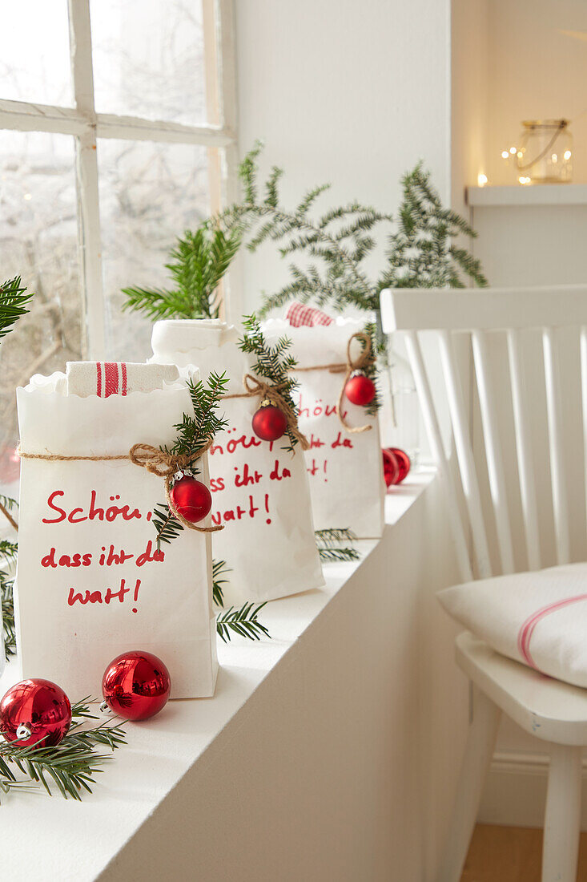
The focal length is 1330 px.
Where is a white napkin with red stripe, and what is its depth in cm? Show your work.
Pixel: (116, 378)
Endpoints: (67, 379), (178, 375)
Apparent size = √((178 − 67)² + (379 − 375)²) = 111 px
Actual size ≈ 9.2 cm
Distance from the camera = focal length × actual size / apparent size = 1330 × 9.2 / 111 = 110.2 cm
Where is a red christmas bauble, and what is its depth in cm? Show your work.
Pixel: (136, 685)
Endpoints: (116, 713), (156, 656)
Apparent size = √((156 − 116)² + (713 − 656)²) = 70 px
Actual size ≈ 5.5 cm
Distance from the camera = focal length × actual size / apparent size = 1330 × 5.5 / 70 = 104.5 cm
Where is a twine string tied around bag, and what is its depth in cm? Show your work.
Pixel: (150, 465)
Endpoints: (18, 447), (223, 528)
Apparent size = √((223 − 18)² + (528 − 447)²) = 220 px
Actual size ≈ 18.0 cm
Distance from the camera = focal length × actual size / apparent size = 1330 × 18.0 / 220 = 108.8 cm
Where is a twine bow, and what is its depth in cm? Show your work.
Pixel: (349, 372)
Endpoints: (347, 430), (358, 331)
Apparent size = √((358 − 347)² + (430 − 331)²) = 100 px
Actual size ≈ 12.2 cm
Distance from the camera = focal length × actual size / apparent size = 1330 × 12.2 / 100 = 162.3 cm
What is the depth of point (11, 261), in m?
1.533
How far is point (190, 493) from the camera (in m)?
1.074
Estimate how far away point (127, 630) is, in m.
1.098
